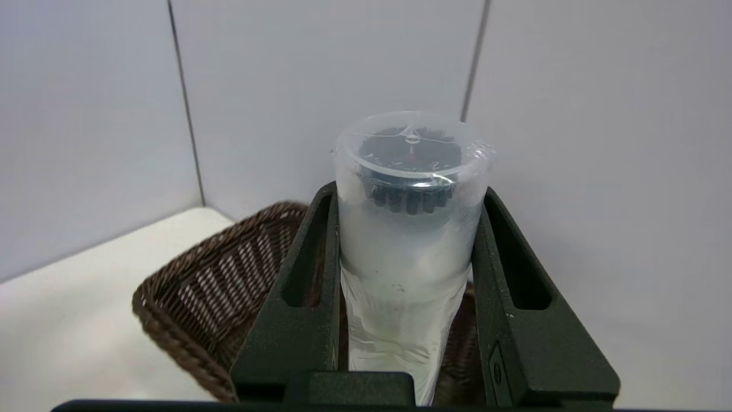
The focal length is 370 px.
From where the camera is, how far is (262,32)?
399 mm

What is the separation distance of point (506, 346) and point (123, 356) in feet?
1.373

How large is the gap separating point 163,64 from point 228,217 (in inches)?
9.02

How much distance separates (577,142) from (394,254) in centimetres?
20.9

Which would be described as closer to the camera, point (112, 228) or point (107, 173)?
point (107, 173)

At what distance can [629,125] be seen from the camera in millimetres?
233

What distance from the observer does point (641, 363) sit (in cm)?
27.0

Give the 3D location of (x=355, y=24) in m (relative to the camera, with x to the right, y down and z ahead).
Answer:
(-0.012, -0.165, 0.328)

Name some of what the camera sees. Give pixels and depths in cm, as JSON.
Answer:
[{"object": "basket", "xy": [194, 297], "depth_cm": 34.9}, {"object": "bottle", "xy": [409, 252], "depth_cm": 10.4}]

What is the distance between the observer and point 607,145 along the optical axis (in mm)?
244

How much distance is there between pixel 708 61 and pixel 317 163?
0.327 meters

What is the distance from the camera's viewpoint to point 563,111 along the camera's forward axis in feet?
0.830

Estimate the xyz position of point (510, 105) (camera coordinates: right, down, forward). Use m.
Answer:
(0.104, -0.078, 0.272)

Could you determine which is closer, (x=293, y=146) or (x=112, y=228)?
(x=293, y=146)

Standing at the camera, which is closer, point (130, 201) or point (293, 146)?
point (293, 146)

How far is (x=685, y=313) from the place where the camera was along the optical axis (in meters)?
0.242

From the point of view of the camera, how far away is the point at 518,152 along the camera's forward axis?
0.280 meters

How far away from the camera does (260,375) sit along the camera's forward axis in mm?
70
